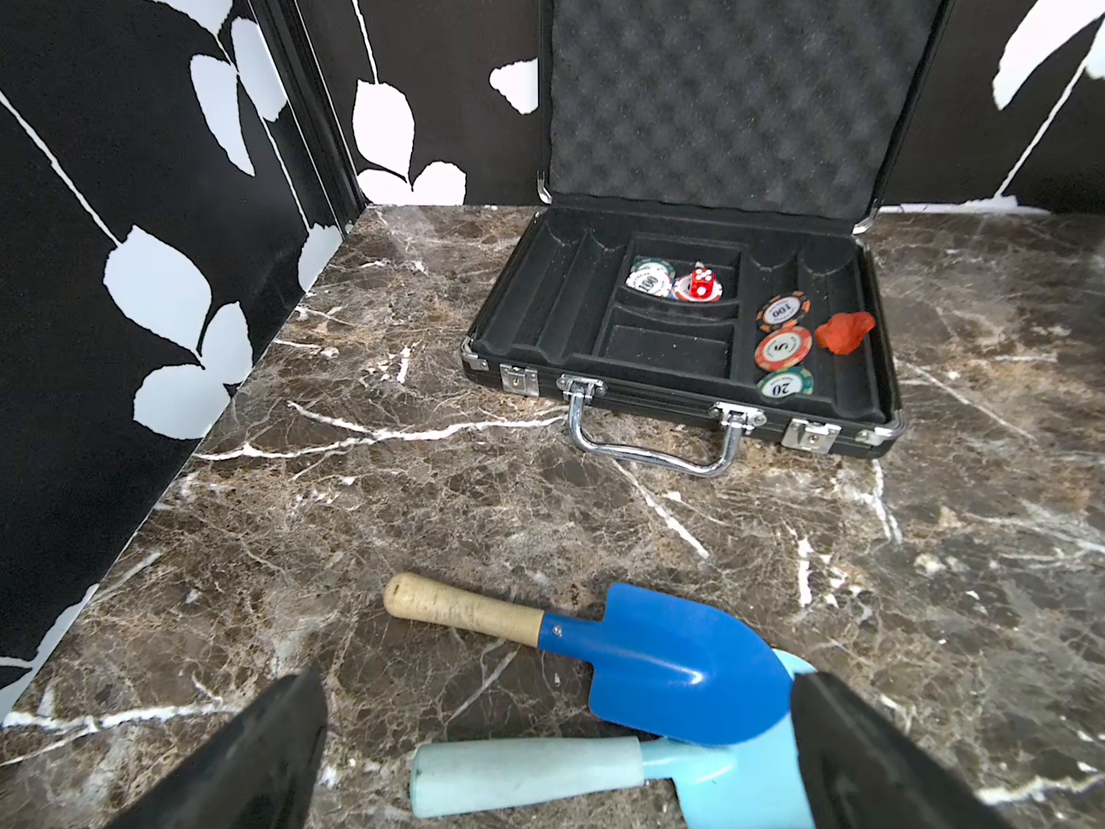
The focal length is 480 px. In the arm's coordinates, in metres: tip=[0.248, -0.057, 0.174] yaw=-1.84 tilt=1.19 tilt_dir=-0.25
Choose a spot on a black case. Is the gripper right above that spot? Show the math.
Black case: at (741, 106)
Spot straight below the gripper: (566, 791)
Gap right in the image ≈ 0.152 m
Gap up in the image ≈ 0.419 m
Image right, in the arm's axes = (cos(yaw), sin(yaw)) = (cos(-1.84), sin(-1.84)) = (-0.266, -0.964)
Image up, in the arm's axes = (-sin(yaw), cos(yaw)) = (0.964, -0.266)
Move = gap right · image right + gap up · image up = 0.152 · (-0.266, -0.964) + 0.419 · (0.964, -0.266) = (0.363, -0.258) m
Target = tip + move = (0.248, -0.057) + (0.363, -0.258) = (0.611, -0.315) m
Length of the move = √(0.363² + (-0.258)²) = 0.445 m
Lined up (within 0.02 m)? 0.445 ≥ 0.02, so no
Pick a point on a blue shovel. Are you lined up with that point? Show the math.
Blue shovel: at (693, 681)
Spot straight below the gripper: (566, 791)
Gap right in the image ≈ 0.061 m
Gap up in the image ≈ 0.040 m
Image right, in the arm's axes = (cos(yaw), sin(yaw)) = (cos(-1.84), sin(-1.84)) = (-0.266, -0.964)
Image up, in the arm's axes = (-sin(yaw), cos(yaw)) = (0.964, -0.266)
Move = gap right · image right + gap up · image up = 0.061 · (-0.266, -0.964) + 0.040 · (0.964, -0.266) = (0.022, -0.069) m
Target = tip + move = (0.248, -0.057) + (0.022, -0.069) = (0.270, -0.126) m
Length of the move = √(0.022² + (-0.069)²) = 0.072 m
Lined up (within 0.02 m)? 0.072 ≥ 0.02, so no
